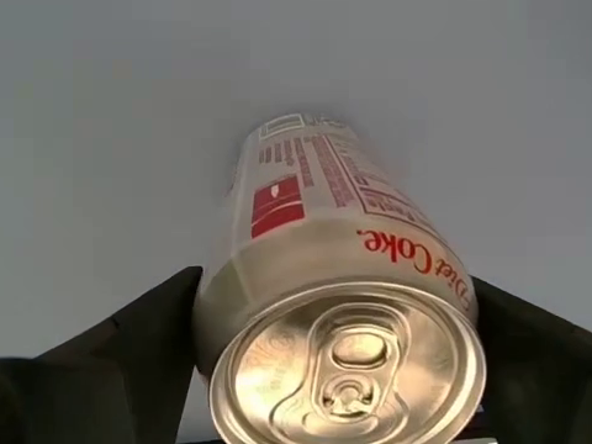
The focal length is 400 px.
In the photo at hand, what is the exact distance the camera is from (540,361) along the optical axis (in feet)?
0.236

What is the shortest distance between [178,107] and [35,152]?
62mm

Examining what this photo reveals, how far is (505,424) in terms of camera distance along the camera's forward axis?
0.082 m

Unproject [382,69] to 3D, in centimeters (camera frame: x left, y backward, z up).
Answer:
(-3.4, -15.7, 6.0)

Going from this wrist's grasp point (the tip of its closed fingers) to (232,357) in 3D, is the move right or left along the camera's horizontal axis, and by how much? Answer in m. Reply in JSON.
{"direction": "left", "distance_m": 0.022}

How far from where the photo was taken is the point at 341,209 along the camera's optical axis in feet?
0.269

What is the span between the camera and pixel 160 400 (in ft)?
0.247

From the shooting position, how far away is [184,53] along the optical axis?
150mm

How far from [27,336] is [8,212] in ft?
0.218

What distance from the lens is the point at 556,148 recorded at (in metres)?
0.175

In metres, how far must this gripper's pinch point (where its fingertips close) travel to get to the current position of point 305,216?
0.036

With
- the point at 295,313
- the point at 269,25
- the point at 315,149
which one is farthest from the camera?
the point at 269,25

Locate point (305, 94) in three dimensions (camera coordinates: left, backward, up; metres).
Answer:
(-0.004, -0.159, 0.051)

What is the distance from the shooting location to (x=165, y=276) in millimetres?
187

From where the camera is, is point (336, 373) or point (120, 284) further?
point (120, 284)

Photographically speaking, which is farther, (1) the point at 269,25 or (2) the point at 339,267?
(1) the point at 269,25

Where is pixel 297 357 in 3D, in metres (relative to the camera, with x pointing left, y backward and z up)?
(0.000, -0.075, -0.025)

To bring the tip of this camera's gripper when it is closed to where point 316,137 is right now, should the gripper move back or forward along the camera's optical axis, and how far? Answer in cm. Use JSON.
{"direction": "forward", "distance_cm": 2.2}

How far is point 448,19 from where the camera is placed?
0.497 ft

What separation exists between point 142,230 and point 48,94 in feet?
0.211

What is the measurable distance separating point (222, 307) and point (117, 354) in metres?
0.021

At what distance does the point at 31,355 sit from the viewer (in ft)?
0.655

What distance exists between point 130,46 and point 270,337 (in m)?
0.128

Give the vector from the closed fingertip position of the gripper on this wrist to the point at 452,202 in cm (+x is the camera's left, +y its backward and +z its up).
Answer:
(-6.1, -7.3, 2.8)

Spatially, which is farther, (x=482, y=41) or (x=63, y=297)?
(x=63, y=297)

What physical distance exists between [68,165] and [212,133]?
0.062 metres

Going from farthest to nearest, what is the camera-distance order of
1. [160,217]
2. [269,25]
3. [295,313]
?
1. [160,217]
2. [269,25]
3. [295,313]
